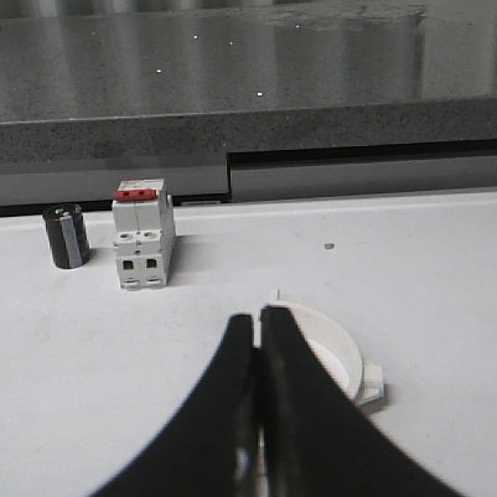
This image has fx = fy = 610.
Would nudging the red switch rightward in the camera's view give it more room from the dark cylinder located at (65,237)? Yes
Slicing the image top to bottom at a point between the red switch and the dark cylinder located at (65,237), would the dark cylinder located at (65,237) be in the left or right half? Left
